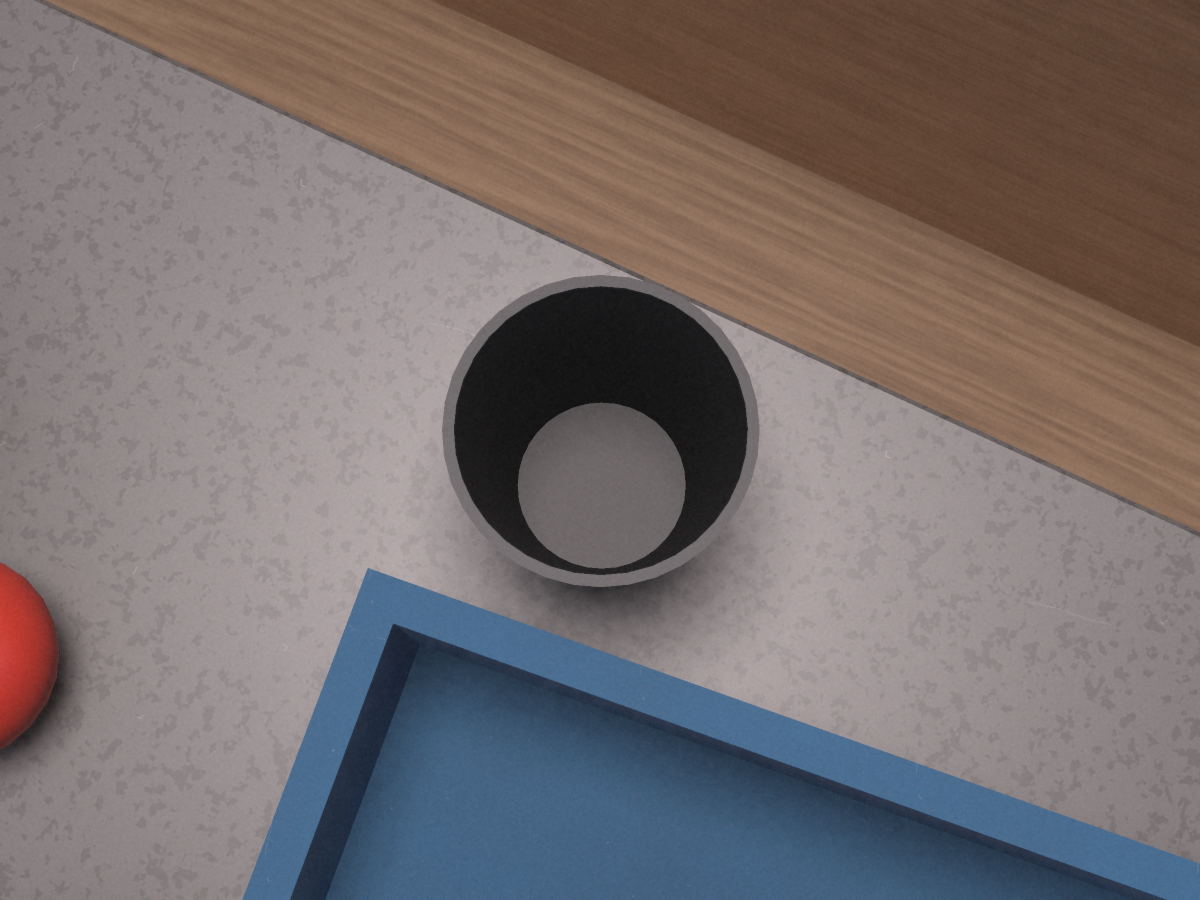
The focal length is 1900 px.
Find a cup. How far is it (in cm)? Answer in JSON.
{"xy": [600, 430], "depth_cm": 57.5}
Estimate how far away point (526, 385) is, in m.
0.536
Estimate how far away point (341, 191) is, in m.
0.592
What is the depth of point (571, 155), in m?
1.424
